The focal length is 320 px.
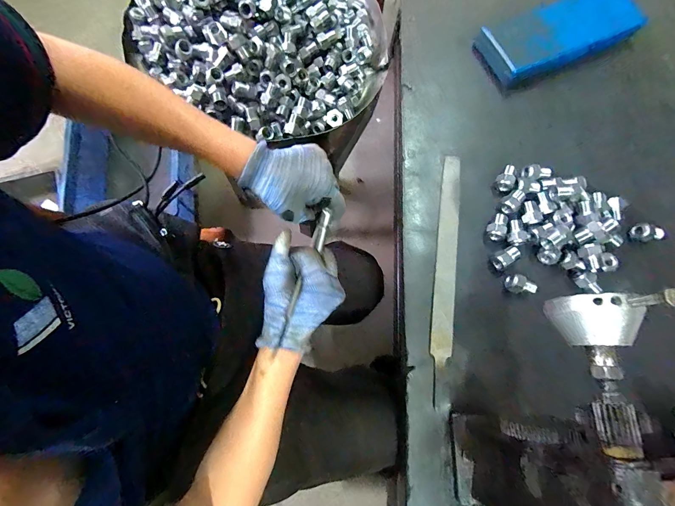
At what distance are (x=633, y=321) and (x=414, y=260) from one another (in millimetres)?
218

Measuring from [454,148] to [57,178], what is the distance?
1.024 meters

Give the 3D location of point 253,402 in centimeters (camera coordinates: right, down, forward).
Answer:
(-8.6, 15.3, 33.0)

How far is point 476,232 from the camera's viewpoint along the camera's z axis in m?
0.401

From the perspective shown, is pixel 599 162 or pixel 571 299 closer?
pixel 571 299

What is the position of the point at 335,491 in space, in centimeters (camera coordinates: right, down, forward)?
(-0.5, 62.1, 83.8)

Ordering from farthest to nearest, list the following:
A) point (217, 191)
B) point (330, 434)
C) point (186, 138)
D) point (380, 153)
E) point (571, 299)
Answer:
point (380, 153)
point (217, 191)
point (330, 434)
point (186, 138)
point (571, 299)

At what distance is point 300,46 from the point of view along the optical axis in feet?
1.549

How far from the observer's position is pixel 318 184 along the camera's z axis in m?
0.336

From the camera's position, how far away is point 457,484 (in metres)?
0.326

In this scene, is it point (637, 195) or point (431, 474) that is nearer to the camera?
point (431, 474)

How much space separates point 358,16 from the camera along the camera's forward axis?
1.699ft

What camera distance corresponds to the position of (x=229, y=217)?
982 mm

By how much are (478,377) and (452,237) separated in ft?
0.528

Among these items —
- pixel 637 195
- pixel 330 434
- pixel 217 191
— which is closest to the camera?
pixel 330 434

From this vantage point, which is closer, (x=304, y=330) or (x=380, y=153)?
(x=304, y=330)

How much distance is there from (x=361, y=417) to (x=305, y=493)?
635mm

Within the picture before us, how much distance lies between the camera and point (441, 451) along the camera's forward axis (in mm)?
336

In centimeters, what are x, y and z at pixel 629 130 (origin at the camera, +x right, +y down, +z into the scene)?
(41.5, -17.3, 45.7)

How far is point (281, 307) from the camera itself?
309mm

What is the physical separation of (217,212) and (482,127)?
783 millimetres

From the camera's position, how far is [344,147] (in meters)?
0.615
